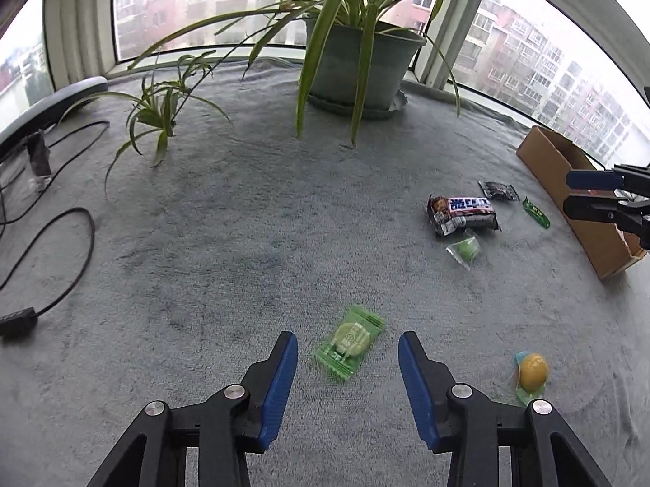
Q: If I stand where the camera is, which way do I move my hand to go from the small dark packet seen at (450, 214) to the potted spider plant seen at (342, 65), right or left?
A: Left
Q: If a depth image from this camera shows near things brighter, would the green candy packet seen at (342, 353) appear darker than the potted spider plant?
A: No
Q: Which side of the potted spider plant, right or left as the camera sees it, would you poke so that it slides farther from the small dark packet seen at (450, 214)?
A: Right
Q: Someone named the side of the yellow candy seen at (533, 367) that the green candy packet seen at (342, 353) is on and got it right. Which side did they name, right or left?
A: Left
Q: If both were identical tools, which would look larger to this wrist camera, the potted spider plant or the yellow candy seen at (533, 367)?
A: The yellow candy
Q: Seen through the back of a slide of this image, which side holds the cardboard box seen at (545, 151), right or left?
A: Left
